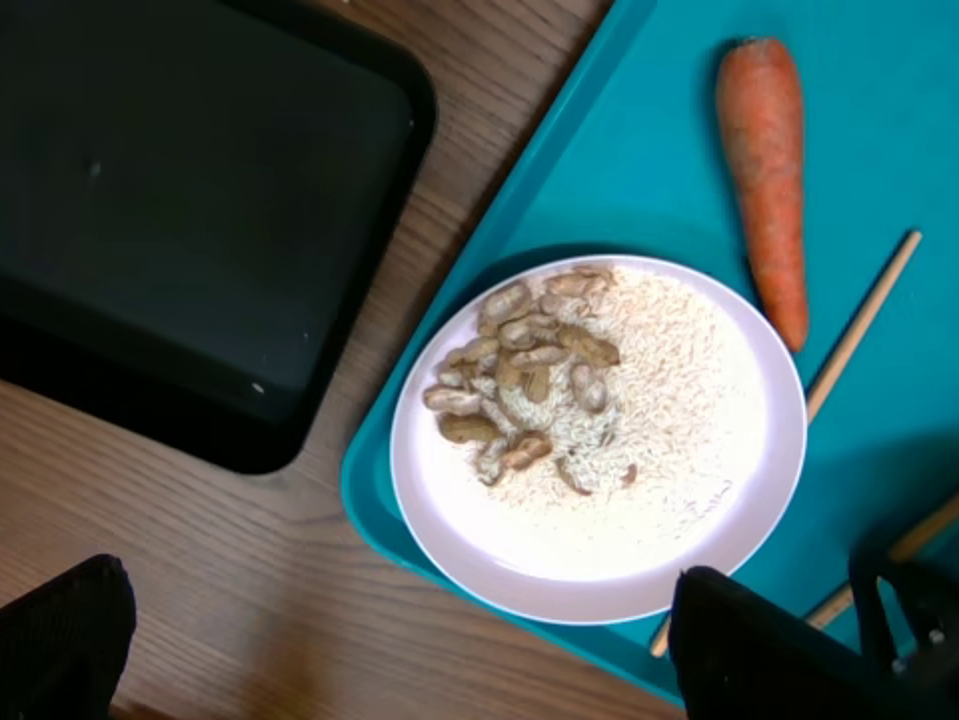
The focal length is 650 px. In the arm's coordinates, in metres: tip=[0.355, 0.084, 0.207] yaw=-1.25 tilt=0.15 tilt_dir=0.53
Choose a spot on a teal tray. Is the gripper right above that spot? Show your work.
Teal tray: at (918, 67)
Going straight down, the gripper lands at: (417, 294)
Offset right in the image ~ 0.197 m
Offset up in the image ~ 0.098 m
Image right, in the arm's axes = (cos(yaw), sin(yaw)) = (cos(-1.25), sin(-1.25)) = (0.315, -0.949)
Image up, in the arm's axes = (-sin(yaw), cos(yaw)) = (0.949, 0.315)
Move = offset right * image right + offset up * image up = 0.197 * (0.315, -0.949) + 0.098 * (0.949, 0.315) = (0.155, -0.156) m
Target = tip + move = (0.355, 0.084) + (0.155, -0.156) = (0.510, -0.072) m
Distance to move = sqrt(0.155**2 + (-0.156)**2) = 0.220 m
Lined up (within 0.02 m)? 0.220 >= 0.02, so no
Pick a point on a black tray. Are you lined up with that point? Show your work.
Black tray: at (106, 177)
Going straight down, the gripper lands at: (417, 294)
Offset right in the image ~ -0.138 m
Offset up in the image ~ 0.051 m
Image right, in the arm's axes = (cos(yaw), sin(yaw)) = (cos(-1.25), sin(-1.25)) = (0.315, -0.949)
Image up, in the arm's axes = (-sin(yaw), cos(yaw)) = (0.949, 0.315)
Move = offset right * image right + offset up * image up = -0.138 * (0.315, -0.949) + 0.051 * (0.949, 0.315) = (0.005, 0.147) m
Target = tip + move = (0.355, 0.084) + (0.005, 0.147) = (0.360, 0.231) m
Distance to move = sqrt(0.005**2 + 0.147**2) = 0.147 m
Lined up (within 0.02 m)? 0.147 >= 0.02, so no
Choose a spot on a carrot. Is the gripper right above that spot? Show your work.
Carrot: at (758, 89)
Going straight down, the gripper lands at: (417, 294)
Offset right in the image ~ 0.125 m
Offset up in the image ~ 0.087 m
Image right, in the arm's axes = (cos(yaw), sin(yaw)) = (cos(-1.25), sin(-1.25)) = (0.315, -0.949)
Image up, in the arm's axes = (-sin(yaw), cos(yaw)) = (0.949, 0.315)
Move = offset right * image right + offset up * image up = 0.125 * (0.315, -0.949) + 0.087 * (0.949, 0.315) = (0.122, -0.091) m
Target = tip + move = (0.355, 0.084) + (0.122, -0.091) = (0.477, -0.007) m
Distance to move = sqrt(0.122**2 + (-0.091)**2) = 0.152 m
Lined up (within 0.02 m)? 0.152 >= 0.02, so no
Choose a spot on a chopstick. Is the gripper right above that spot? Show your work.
Chopstick: at (874, 301)
Going straight down, the gripper lands at: (417, 294)
Offset right in the image ~ 0.201 m
Offset up in the image ~ 0.004 m
Image right, in the arm's axes = (cos(yaw), sin(yaw)) = (cos(-1.25), sin(-1.25)) = (0.315, -0.949)
Image up, in the arm's axes = (-sin(yaw), cos(yaw)) = (0.949, 0.315)
Move = offset right * image right + offset up * image up = 0.201 * (0.315, -0.949) + 0.004 * (0.949, 0.315) = (0.067, -0.189) m
Target = tip + move = (0.355, 0.084) + (0.067, -0.189) = (0.422, -0.105) m
Distance to move = sqrt(0.067**2 + (-0.189)**2) = 0.201 m
Lined up (within 0.02 m)? 0.201 >= 0.02, so no
